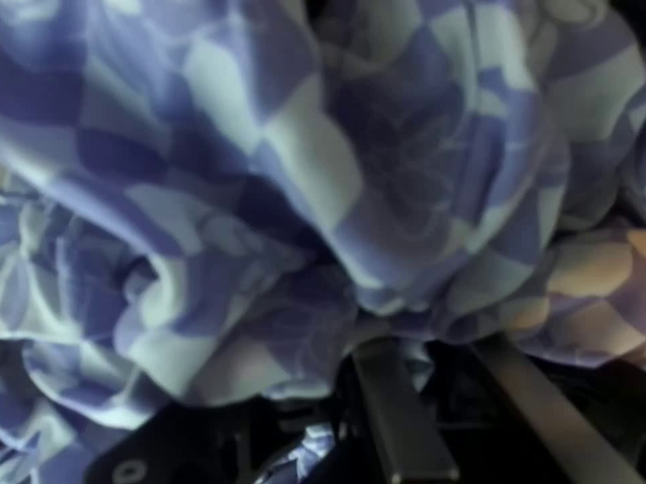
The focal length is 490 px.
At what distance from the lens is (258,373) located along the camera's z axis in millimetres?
86

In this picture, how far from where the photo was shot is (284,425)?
10.6 cm

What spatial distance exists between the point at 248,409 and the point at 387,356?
0.030 m

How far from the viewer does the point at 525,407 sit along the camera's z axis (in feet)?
0.304

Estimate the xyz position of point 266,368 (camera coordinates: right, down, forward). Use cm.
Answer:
(-1.0, 2.2, 8.6)

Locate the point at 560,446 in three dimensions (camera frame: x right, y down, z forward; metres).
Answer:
(0.038, 0.033, 0.080)

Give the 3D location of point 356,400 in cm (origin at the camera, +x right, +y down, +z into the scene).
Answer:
(0.6, 3.1, 9.5)

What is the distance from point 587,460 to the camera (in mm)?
76

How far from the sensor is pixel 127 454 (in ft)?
0.259

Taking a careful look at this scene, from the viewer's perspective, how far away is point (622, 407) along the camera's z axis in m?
0.106

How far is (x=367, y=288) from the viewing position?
0.269ft

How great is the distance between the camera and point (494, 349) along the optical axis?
0.352ft

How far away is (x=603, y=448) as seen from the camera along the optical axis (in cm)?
7.9
